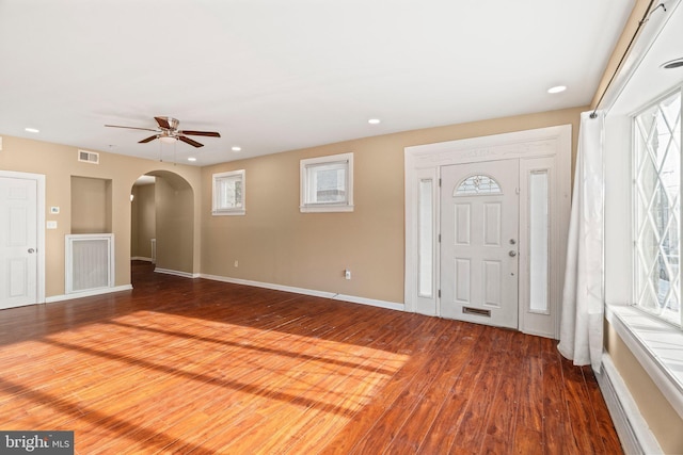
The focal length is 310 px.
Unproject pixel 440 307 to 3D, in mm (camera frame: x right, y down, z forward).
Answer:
(1385, 1123, 4305)

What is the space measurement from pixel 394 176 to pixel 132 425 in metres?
4.01

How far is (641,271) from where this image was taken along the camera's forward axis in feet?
8.02

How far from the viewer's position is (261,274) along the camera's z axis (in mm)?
6301

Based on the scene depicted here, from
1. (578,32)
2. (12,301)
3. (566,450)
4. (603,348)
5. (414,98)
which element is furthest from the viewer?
(12,301)

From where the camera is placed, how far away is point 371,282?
16.0 feet

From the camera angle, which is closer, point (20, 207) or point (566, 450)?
point (566, 450)

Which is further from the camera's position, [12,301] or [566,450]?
[12,301]

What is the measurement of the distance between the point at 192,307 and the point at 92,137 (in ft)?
10.3

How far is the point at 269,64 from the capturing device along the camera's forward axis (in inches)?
104

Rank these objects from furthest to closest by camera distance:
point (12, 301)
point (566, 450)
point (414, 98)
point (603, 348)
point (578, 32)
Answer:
point (12, 301) → point (414, 98) → point (603, 348) → point (578, 32) → point (566, 450)

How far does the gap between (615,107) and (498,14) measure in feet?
4.36

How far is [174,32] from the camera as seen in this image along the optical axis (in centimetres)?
219

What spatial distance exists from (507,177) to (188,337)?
4.28 metres

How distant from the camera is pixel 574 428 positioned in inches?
76.9

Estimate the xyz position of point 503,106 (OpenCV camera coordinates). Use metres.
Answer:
(1.86, -1.40, 3.53)

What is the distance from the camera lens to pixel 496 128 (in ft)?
12.8

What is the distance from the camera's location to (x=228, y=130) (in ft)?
14.9

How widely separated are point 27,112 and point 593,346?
652cm

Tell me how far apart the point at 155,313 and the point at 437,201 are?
4366mm

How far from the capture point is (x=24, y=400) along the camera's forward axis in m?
2.21

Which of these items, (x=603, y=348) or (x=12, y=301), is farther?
(x=12, y=301)

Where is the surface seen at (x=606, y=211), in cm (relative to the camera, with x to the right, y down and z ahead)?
(229, -14, 265)
